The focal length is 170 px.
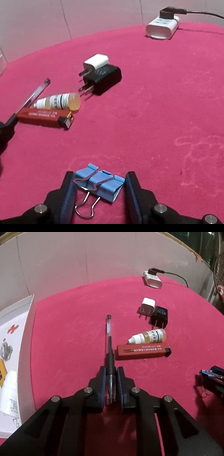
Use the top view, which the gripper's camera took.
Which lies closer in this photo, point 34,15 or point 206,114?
point 206,114

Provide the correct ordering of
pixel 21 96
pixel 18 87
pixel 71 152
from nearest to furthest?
1. pixel 71 152
2. pixel 21 96
3. pixel 18 87

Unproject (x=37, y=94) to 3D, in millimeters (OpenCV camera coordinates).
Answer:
(-111, -28, 239)

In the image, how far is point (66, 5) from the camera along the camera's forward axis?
0.354m

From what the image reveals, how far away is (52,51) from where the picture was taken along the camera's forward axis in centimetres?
37.8

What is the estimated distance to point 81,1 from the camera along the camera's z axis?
1.167 ft

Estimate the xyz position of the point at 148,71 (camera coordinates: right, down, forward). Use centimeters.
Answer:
(5.3, -5.9, 24.0)

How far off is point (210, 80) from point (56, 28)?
37.1 centimetres

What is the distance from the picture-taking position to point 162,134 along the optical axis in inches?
6.19

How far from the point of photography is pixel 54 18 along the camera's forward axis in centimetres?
37.0

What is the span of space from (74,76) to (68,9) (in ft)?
0.759

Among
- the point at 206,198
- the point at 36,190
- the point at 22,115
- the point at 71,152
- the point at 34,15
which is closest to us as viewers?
the point at 206,198

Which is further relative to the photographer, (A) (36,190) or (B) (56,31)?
(B) (56,31)

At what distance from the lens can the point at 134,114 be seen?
0.597 ft

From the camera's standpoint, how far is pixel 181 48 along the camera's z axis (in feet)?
0.946

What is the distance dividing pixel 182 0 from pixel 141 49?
26.0 cm

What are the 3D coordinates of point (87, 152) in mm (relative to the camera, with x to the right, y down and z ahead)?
(-22, 37, 155)

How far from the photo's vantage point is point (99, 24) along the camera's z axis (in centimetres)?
40.3

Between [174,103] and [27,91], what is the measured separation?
22.4cm

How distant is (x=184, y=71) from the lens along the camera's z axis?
230 millimetres

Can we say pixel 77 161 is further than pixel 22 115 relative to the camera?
No

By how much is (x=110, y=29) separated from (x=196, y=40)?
0.711 ft

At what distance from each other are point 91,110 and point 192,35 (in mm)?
306
